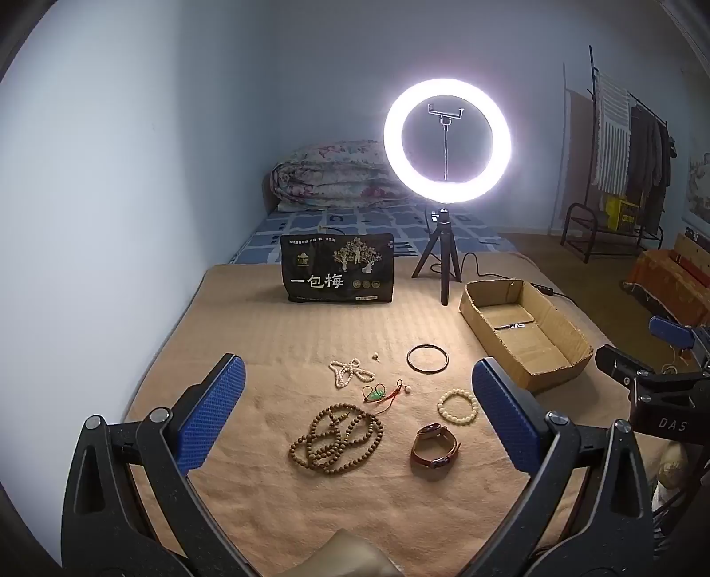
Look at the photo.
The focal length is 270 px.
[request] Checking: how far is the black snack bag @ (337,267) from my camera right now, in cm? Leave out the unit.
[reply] 56.4
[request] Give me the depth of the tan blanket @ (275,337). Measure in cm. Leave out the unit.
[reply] 48.6
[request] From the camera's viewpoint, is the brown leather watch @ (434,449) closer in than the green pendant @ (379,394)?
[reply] Yes.
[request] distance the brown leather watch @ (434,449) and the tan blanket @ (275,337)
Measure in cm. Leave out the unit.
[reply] 33.5
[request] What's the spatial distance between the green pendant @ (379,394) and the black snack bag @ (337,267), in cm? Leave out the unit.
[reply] 28.0
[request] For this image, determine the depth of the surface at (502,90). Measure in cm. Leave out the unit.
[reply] 135.6
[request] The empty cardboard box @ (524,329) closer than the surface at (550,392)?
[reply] No.
